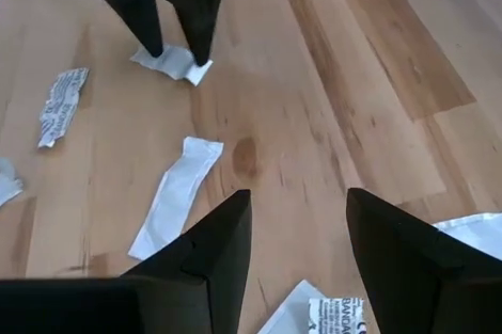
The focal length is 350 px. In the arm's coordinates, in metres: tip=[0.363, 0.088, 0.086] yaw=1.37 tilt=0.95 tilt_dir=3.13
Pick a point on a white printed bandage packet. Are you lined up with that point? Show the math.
White printed bandage packet: at (57, 114)
Where the gripper would land if it went straight down: (336, 267)
Error right in the picture ~ -0.213 m
Error up in the picture ~ 0.126 m
Picture right, in the arm's axes = (cos(yaw), sin(yaw)) = (cos(1.37), sin(1.37)) = (0.199, 0.980)
Picture up, in the arm's axes = (-sin(yaw), cos(yaw)) = (-0.980, 0.199)
Move = error right * picture right + error up * picture up = -0.213 * (0.199, 0.980) + 0.126 * (-0.980, 0.199) = (-0.166, -0.184) m
New position = tip + move = (0.363, 0.088) + (-0.166, -0.184) = (0.197, -0.096) m
Distance to move = sqrt((-0.166)**2 + (-0.184)**2) = 0.248 m
Lined up (within 0.02 m)? 0.248 >= 0.02, so no
